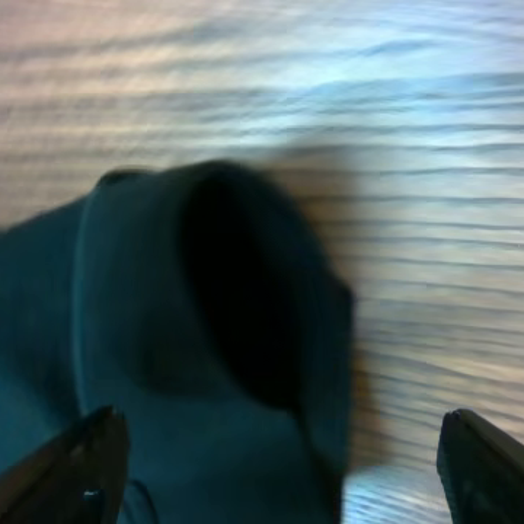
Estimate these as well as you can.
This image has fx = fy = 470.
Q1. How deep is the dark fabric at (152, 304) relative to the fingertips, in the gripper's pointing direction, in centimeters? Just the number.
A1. 4.8

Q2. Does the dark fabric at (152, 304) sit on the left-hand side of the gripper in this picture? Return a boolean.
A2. true

